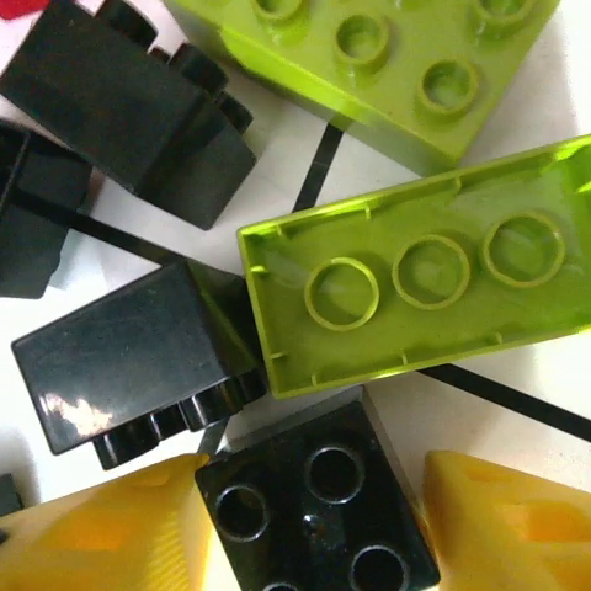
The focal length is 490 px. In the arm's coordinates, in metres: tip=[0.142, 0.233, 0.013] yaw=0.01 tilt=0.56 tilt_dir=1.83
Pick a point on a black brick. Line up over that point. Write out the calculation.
Black brick: pixel (325, 518)
Going straight down, the gripper lands at: (317, 480)
Error right in the picture ≈ 0.004 m
Error up in the picture ≈ -0.001 m
Picture right, in the arm's axes = (cos(yaw), sin(yaw)) = (cos(0.01), sin(0.01)) = (1.000, 0.010)
Picture up, in the arm's axes = (-sin(yaw), cos(yaw)) = (-0.010, 1.000)
Move = error right × picture right + error up × picture up = 0.004 × (1.000, 0.010) + (-0.001) × (-0.010, 1.000) = (0.004, -0.001) m
Target = tip + move = (0.142, 0.233) + (0.004, -0.001) = (0.146, 0.232) m
Distance to move = √(0.004² + (-0.001)²) = 0.004 m
Lined up already (within 0.02 m)? 0.004 < 0.02, so yes
